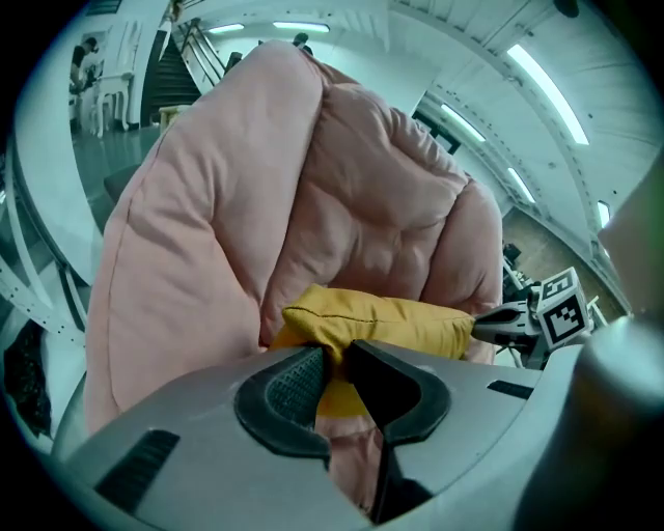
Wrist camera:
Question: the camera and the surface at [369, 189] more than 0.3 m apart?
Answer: No

